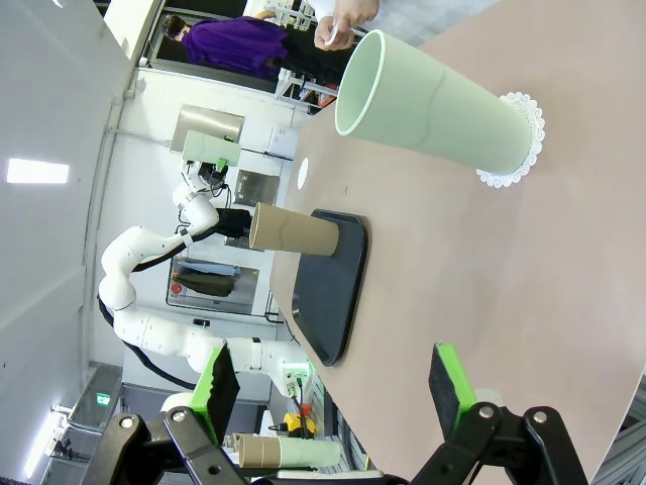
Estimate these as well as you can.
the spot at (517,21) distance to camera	29.5 centimetres
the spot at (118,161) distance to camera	388.2 centimetres
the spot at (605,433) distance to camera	16.9 centimetres
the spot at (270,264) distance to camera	457.6 centimetres
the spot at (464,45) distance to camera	38.6 centimetres
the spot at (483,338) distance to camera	30.4 centimetres
